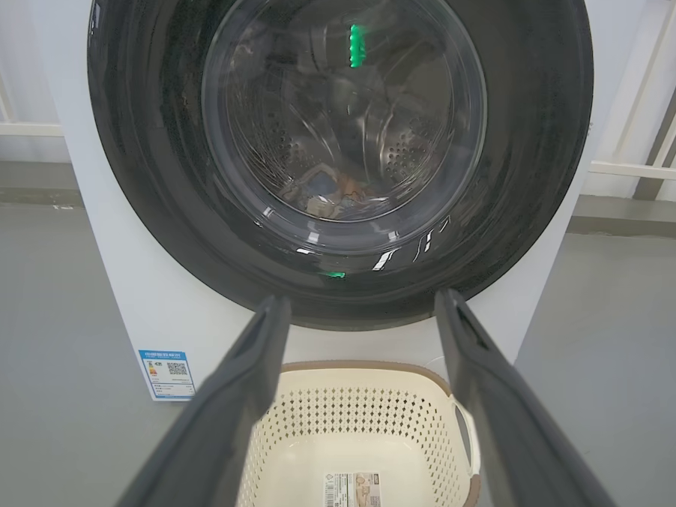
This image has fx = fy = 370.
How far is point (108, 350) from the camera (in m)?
0.653
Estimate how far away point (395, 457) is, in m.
0.522
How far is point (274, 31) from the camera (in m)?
0.342
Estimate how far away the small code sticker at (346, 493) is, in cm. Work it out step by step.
Actual size: about 7.4 cm
Opposite edges: (324, 494), (380, 492)
Apparent size = sqrt((380 - 324)^2 + (494 - 492)^2) = 56 px
Depth = focal length * actual size / apparent size = 370 * 7.4 / 56 = 48.9 cm
